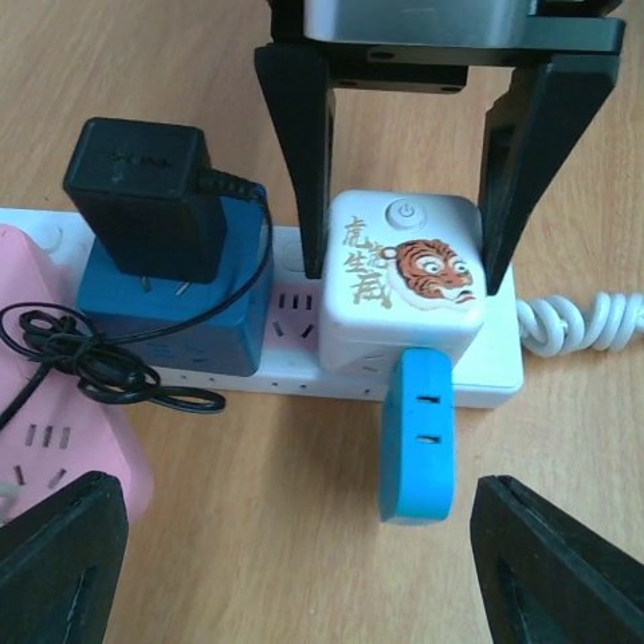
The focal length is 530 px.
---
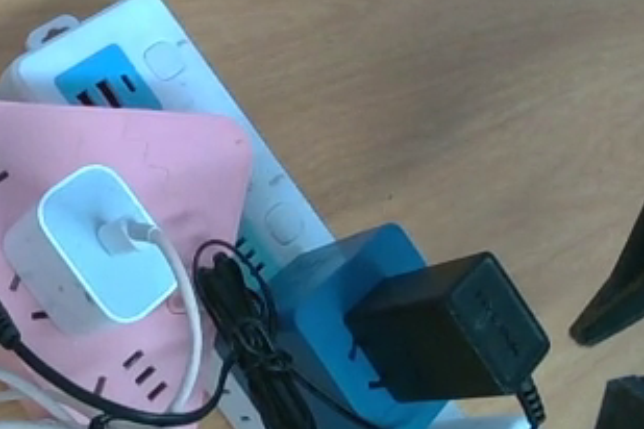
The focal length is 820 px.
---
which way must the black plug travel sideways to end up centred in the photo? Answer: Left.
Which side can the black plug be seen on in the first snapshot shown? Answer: Left.
